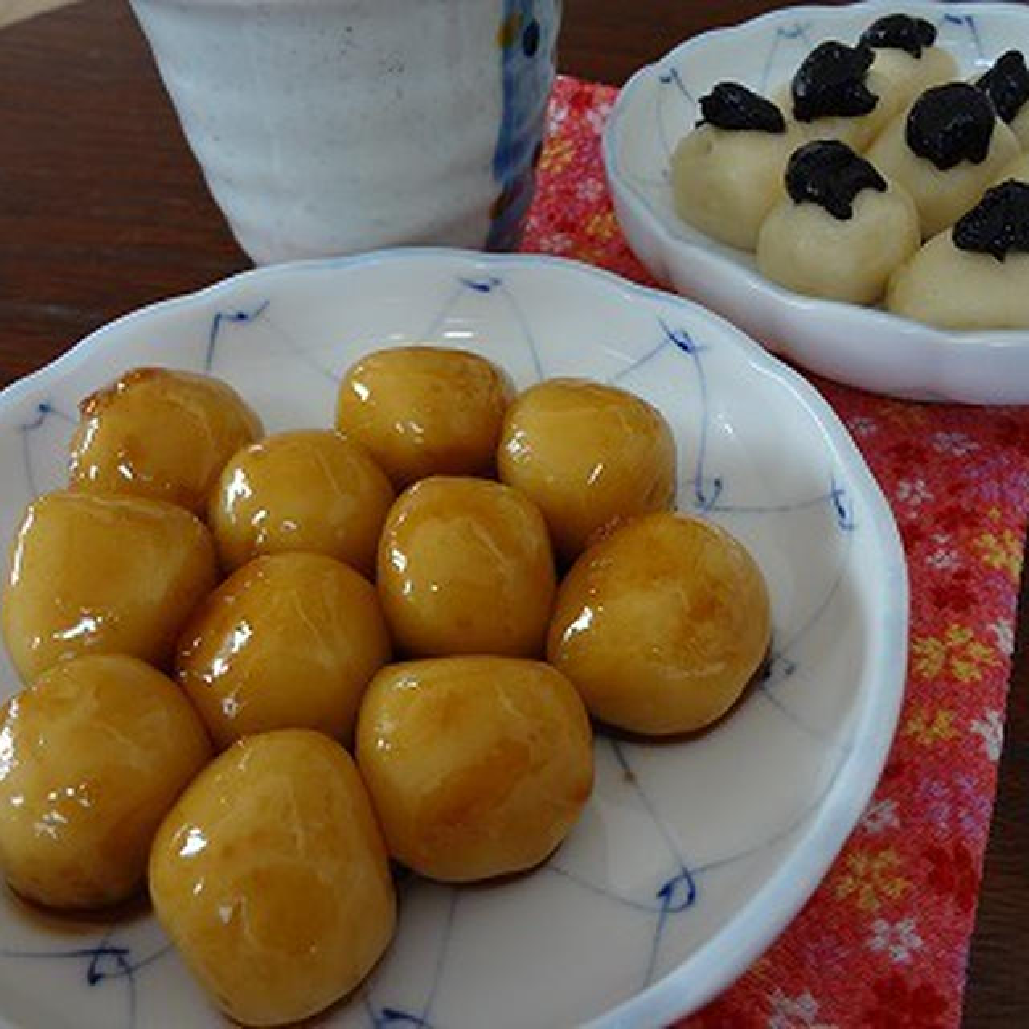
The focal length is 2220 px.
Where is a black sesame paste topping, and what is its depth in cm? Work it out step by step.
Location: (830, 177)
Edge pixels: (787, 168), (885, 187)
Size in pixels = sqrt((885 - 787)^2 + (187 - 168)^2) = 100 px
Physical size ≈ 1.8 cm
Distance = focal length * physical size / size in pixels = 2220 * 1.8 / 100 = 40.0 cm
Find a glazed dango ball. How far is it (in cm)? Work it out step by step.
Location: (275, 878)
Edge pixels: (272, 733), (278, 1023)
Size in pixels = sqrt((278 - 272)^2 + (1023 - 733)^2) = 290 px
Physical size ≈ 3.8 cm
Distance = focal length * physical size / size in pixels = 2220 * 3.8 / 290 = 29.1 cm
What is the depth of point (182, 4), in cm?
35.6
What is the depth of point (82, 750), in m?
0.30
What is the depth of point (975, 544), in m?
0.37
